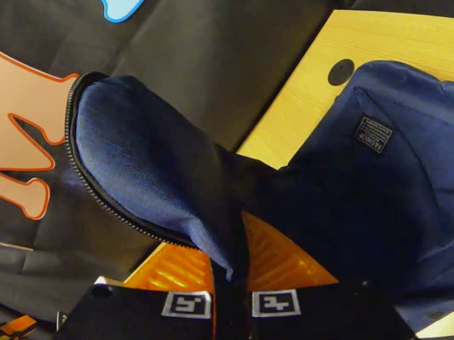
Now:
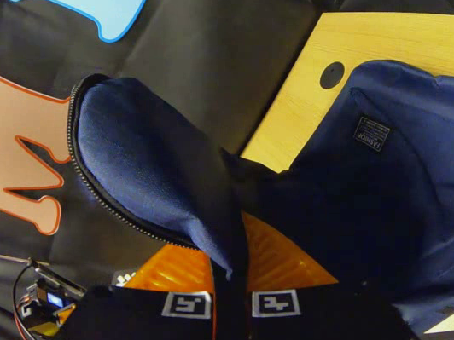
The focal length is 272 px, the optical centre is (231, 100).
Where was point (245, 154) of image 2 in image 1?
[244, 149]
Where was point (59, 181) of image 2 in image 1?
[50, 164]
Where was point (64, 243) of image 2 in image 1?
[50, 228]
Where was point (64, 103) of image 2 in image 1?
[62, 83]
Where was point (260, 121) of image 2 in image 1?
[263, 114]
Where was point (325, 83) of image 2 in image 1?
[333, 79]
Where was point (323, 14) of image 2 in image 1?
[335, 11]
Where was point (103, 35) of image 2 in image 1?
[109, 14]
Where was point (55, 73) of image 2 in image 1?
[56, 51]
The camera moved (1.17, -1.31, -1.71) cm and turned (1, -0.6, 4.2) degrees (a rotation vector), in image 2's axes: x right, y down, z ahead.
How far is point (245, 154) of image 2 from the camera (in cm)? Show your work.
In image 1: (244, 149)
Lens distortion: too large to triangulate
Depth ≈ 65.1 cm
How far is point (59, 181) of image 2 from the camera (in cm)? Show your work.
In image 1: (50, 164)
Lens distortion: too large to triangulate
Depth ≈ 47.4 cm
